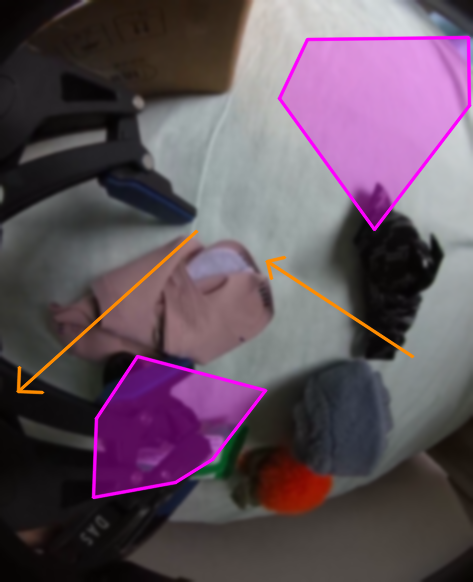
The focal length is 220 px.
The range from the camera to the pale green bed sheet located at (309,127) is 0.108 m.
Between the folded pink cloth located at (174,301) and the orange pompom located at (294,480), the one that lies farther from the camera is the orange pompom.
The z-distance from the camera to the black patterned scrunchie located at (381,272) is 0.118 m.
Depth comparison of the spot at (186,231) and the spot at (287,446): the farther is the spot at (287,446).
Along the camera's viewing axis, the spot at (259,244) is 0.120 m out.
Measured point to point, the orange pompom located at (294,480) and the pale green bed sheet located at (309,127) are 0.241 m apart.
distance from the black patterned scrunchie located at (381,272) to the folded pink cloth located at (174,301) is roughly 0.117 m
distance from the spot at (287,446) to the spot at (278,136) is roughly 0.229 m
